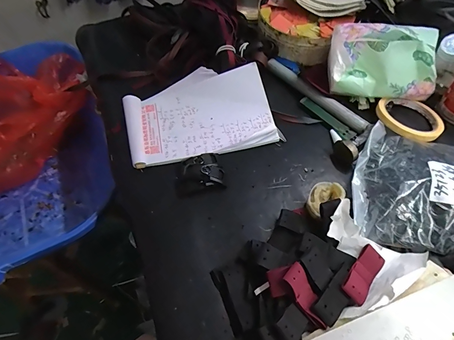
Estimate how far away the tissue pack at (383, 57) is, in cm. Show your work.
Opposite edges: (327, 61), (435, 61)
Real span ≈ 16.1 cm
Apparent span = 435 - 327 = 108 px
Focal length ≈ 300 px
Distance from the camera = focal length · real span / apparent span = 300 · 16.1 / 108 = 44.7 cm
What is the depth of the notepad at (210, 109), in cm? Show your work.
Opposite edges: (126, 129), (268, 102)
Real span ≈ 22.3 cm
Apparent span = √((268 - 126)² + (129 - 102)²) = 145 px
Distance from the camera = focal length · real span / apparent span = 300 · 22.3 / 145 = 46.1 cm
